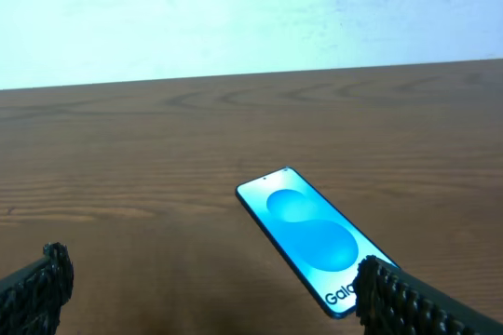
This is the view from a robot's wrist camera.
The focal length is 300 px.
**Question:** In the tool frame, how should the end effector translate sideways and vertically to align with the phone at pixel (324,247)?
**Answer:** 96 mm right, 104 mm down

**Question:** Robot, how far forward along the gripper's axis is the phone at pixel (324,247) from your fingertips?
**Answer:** 134 mm

